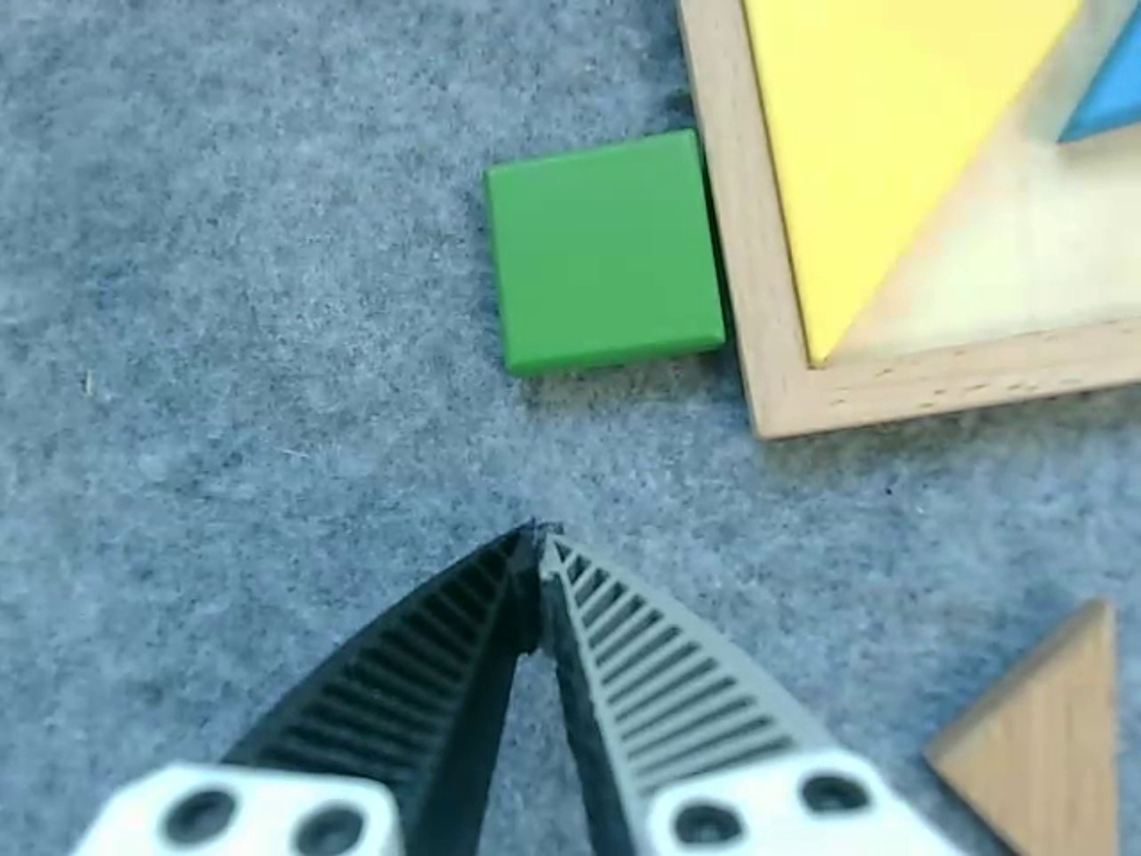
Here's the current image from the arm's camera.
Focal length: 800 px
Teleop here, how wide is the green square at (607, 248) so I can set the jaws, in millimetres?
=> 34 millimetres
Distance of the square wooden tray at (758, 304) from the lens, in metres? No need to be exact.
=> 0.12 metres
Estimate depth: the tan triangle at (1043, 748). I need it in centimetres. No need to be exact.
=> 11 centimetres
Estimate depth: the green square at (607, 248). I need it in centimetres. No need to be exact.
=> 12 centimetres
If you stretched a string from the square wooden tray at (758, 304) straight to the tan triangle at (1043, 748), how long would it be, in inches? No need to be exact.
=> 3 inches
